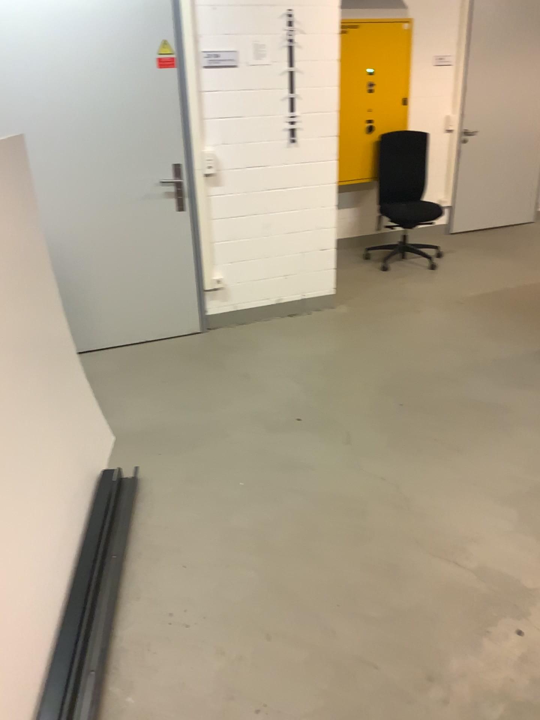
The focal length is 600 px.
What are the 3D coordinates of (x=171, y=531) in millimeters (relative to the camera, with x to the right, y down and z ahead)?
(-366, 676, 2244)

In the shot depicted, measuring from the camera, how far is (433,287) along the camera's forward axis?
479cm

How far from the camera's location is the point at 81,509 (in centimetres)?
224

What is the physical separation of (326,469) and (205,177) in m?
2.05

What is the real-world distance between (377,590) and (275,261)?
2.60 metres

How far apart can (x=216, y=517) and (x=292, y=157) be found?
2.48m

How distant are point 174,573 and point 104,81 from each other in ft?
8.67

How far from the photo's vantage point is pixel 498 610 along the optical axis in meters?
1.86

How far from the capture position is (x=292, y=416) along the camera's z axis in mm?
2996

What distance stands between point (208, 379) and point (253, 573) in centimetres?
152

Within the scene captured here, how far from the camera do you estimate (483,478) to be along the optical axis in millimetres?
2475

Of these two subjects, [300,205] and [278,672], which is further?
[300,205]

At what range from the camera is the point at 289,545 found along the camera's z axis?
216 cm

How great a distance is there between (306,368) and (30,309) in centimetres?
171

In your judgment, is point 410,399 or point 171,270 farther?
point 171,270

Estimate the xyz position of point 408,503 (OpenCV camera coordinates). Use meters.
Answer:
(0.55, 0.60, 2.35)

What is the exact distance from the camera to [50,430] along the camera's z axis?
2193 mm

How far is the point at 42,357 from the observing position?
2.25 m

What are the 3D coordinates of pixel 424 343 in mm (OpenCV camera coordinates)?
(984, -57, 3762)

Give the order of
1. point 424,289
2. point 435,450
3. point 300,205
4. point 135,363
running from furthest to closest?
point 424,289
point 300,205
point 135,363
point 435,450

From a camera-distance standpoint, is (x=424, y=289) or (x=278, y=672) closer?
(x=278, y=672)

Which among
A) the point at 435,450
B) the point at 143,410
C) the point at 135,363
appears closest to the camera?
the point at 435,450

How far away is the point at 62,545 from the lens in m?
2.00
